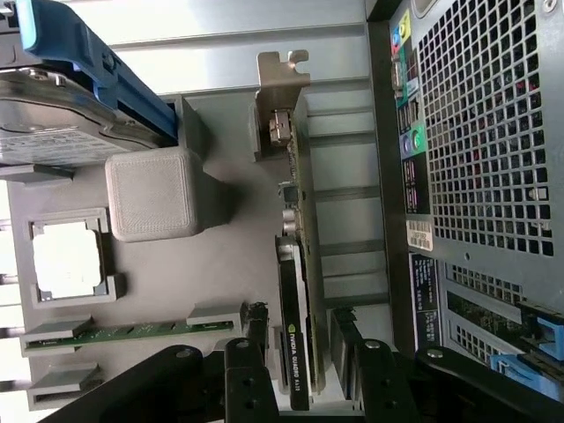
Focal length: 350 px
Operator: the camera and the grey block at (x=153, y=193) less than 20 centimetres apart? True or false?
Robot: true
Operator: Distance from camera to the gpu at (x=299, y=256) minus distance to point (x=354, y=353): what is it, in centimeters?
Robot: by 7.0 centimetres
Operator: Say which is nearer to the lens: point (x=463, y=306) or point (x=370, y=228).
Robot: The closer one is point (x=463, y=306).
